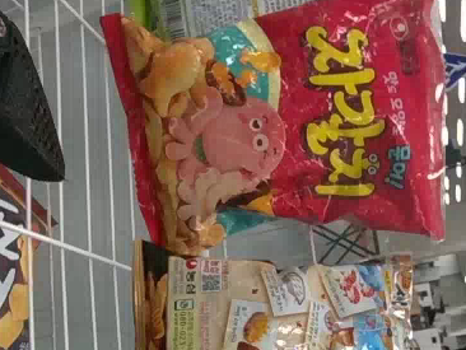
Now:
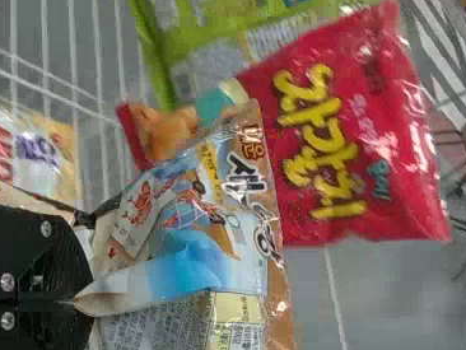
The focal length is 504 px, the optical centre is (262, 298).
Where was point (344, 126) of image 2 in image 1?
[375, 101]
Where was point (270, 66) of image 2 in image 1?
[301, 18]
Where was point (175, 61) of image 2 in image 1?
out of view
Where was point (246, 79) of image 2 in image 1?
[268, 24]
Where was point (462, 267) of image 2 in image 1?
hidden
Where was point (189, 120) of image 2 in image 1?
[204, 54]
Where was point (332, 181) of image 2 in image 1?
[347, 157]
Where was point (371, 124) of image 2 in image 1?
[401, 105]
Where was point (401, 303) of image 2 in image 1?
hidden
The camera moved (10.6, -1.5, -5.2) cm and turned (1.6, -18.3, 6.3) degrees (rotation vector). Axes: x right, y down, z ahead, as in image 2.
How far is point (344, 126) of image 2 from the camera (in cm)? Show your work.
In image 1: (375, 101)
Lens distortion: small
With the camera's turn undone = (375, 101) rotated by (-1.6, 18.3, -6.3) degrees = (535, 71)
Parallax in x = 535 − 344 = 191 px
Pixels from centre = 535 − 262 = 273 px
Depth = (focal length × move right − pixels from centre × move ahead) / parallax = (504 × 10.6 − 273 × (-5.2)) / 191 = (5342.4 − (-1419.6)) / 191 = 6762 / 191 = 35.4 cm
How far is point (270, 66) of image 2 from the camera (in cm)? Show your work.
In image 1: (301, 18)
Lens distortion: small
With the camera's turn undone = (301, 18) rotated by (-1.6, 18.3, -6.3) degrees = (437, 6)
Parallax in x = 437 − 270 = 167 px
Pixels from centre = 437 − 262 = 175 px
Depth = (focal length × move right − pixels from centre × move ahead) / parallax = (504 × 10.6 − 175 × (-5.2)) / 167 = (5342.4 − (-910)) / 167 = 6252.4 / 167 = 37.4 cm
